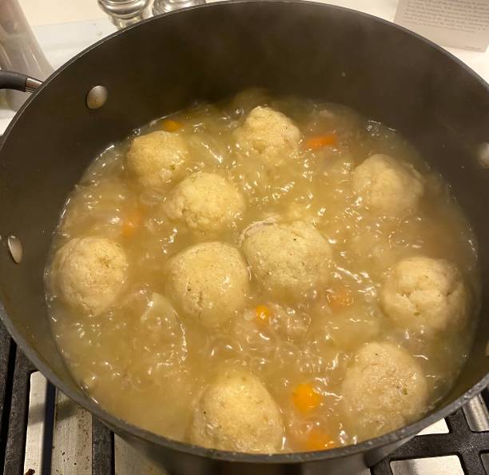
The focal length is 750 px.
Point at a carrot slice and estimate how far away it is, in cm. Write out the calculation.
Position in the image: (320, 141)
Edge pixels: (304, 145), (337, 138)
Span in the image = √((337 − 304)² + (145 − 138)²) = 34 px
Real span ≈ 2.4 cm
Depth = focal length × real span / span in the image = 750 × 2.4 / 34 = 52.9 cm
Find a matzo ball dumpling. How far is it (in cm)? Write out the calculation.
Position in the image: (382, 390)
Edge pixels: (359, 439), (403, 349)
Span in the image = √((403 − 359)² + (439 − 349)²) = 100 px
Real span ≈ 5.3 cm
Depth = focal length × real span / span in the image = 750 × 5.3 / 100 = 39.8 cm
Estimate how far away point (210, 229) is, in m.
0.46
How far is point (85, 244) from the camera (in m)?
0.44
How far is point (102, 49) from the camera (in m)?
0.46
